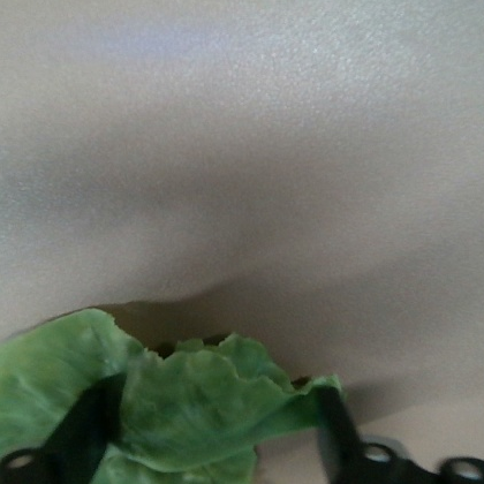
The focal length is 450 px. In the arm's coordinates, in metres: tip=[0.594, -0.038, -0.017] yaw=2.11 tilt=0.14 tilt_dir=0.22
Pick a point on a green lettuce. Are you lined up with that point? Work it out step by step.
Green lettuce: at (198, 407)
Going straight down, the gripper lands at: (211, 401)
Gap right in the image ≈ 0.000 m
Gap up in the image ≈ 0.019 m
Image right, in the arm's axes = (cos(yaw), sin(yaw)) = (cos(2.11), sin(2.11)) = (-0.513, 0.858)
Image up, in the arm's axes = (-sin(yaw), cos(yaw)) = (-0.858, -0.513)
Move = gap right * image right + gap up * image up = 0.000 * (-0.513, 0.858) + 0.019 * (-0.858, -0.513) = (-0.016, -0.010) m
Target = tip + move = (0.594, -0.038) + (-0.016, -0.010) = (0.578, -0.048) m
Distance to move = sqrt((-0.016)^2 + (-0.010)^2) = 0.019 m
Lined up (within 0.02 m)? 0.019 < 0.02, so yes
